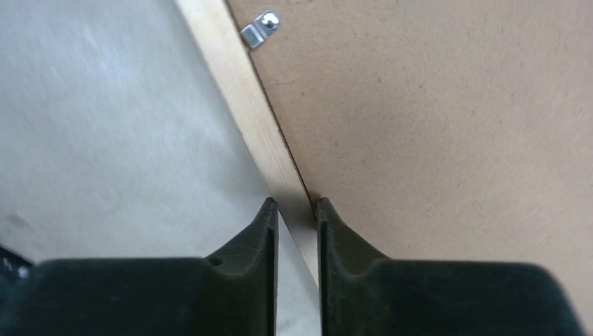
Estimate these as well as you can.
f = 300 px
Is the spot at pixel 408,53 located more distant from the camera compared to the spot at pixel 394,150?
no

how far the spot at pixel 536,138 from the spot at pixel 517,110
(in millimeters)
approx. 24 mm

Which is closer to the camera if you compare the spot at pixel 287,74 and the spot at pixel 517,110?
the spot at pixel 287,74

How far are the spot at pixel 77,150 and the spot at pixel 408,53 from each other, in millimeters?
approx. 155 mm

